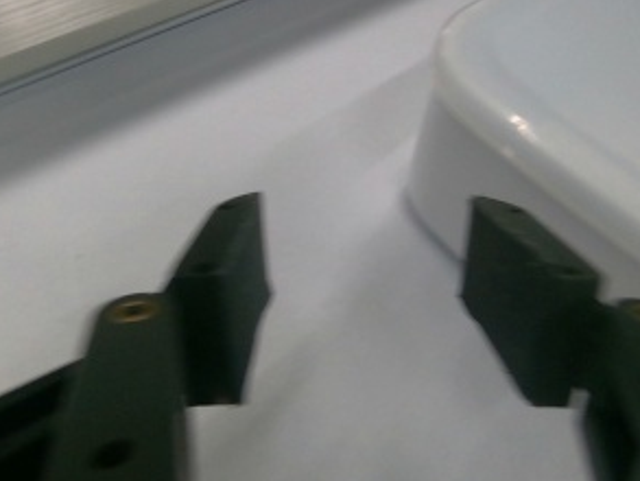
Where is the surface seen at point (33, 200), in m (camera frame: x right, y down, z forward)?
(-0.099, -0.014, 0.166)

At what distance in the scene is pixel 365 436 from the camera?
0.430 ft

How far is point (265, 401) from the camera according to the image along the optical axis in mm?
135

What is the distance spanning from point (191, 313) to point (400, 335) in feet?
0.28

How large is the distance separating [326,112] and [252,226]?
0.12 m

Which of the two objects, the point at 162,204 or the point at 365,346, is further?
the point at 162,204

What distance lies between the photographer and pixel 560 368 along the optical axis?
78 mm

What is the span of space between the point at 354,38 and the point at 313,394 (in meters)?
0.17

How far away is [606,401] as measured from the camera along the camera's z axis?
0.07 m

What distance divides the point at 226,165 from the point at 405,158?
0.230ft

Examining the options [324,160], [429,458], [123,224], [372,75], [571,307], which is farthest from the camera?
[372,75]

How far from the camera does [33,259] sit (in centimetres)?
15.4

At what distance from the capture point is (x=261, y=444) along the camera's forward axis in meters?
0.13

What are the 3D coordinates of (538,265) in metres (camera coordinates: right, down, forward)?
(0.037, 0.004, 0.079)

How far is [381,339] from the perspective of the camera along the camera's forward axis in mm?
147

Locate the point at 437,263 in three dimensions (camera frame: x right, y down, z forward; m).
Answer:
(0.041, 0.008, 0.163)

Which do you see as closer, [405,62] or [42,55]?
[42,55]

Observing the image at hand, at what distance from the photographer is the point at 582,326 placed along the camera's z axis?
0.248ft

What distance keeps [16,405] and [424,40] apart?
0.22 m

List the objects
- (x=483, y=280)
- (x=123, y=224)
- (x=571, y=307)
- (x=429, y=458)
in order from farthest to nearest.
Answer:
(x=123, y=224)
(x=429, y=458)
(x=483, y=280)
(x=571, y=307)

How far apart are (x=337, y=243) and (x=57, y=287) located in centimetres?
9.0

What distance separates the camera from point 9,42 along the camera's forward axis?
18.6cm

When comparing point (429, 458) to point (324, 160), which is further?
point (324, 160)
